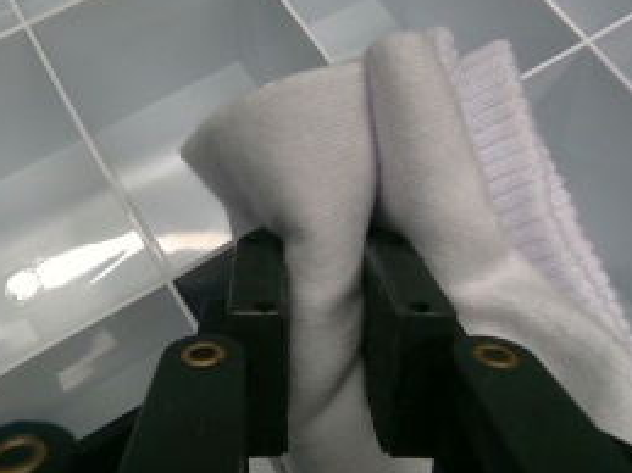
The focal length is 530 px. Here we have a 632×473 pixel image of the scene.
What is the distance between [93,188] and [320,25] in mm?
157

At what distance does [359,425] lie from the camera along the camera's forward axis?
0.356 ft

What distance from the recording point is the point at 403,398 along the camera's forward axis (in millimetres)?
86

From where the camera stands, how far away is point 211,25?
0.252 metres

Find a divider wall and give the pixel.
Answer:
(54, 86)

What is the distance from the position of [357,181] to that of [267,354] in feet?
0.142

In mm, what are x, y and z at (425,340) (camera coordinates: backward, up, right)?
(-84, -16, 17)

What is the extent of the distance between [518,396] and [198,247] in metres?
0.195

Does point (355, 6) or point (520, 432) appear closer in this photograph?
point (520, 432)

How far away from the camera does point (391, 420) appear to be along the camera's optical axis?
8.7 cm

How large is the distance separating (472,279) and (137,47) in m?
0.193

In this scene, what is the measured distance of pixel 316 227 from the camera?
0.353 feet

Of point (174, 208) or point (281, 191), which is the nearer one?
point (281, 191)

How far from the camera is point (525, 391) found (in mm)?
70

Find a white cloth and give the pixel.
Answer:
[386, 193]

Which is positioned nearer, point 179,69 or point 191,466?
point 191,466

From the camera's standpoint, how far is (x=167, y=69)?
0.846ft

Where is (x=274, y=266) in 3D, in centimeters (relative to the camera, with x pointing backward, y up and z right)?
(-9.9, -0.6, -0.8)

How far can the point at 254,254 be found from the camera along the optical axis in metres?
0.106
